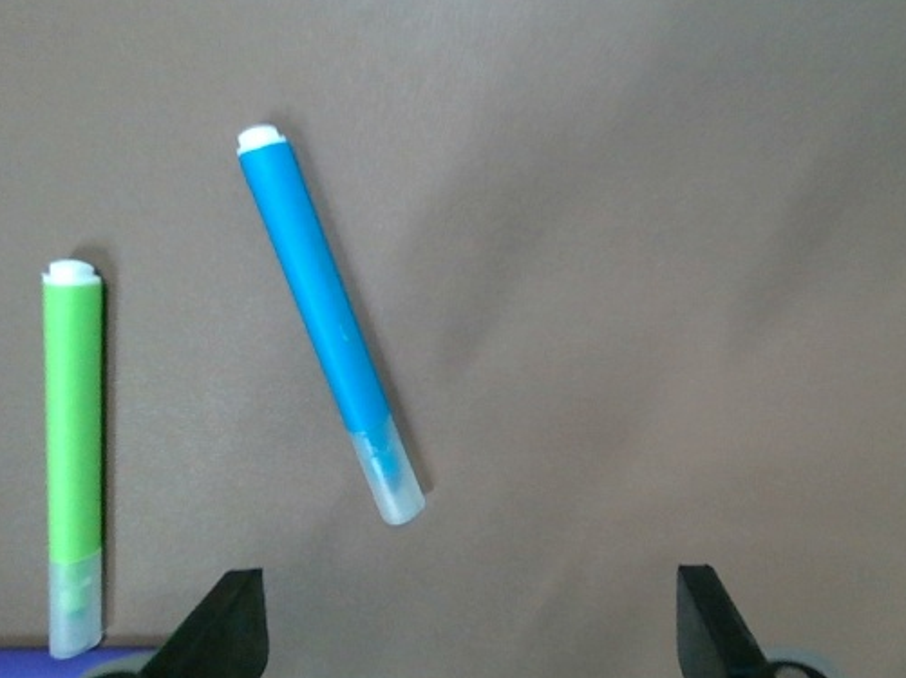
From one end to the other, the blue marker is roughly 130 millimetres.
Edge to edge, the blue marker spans 16 millimetres.
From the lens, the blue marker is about 211 millimetres away.
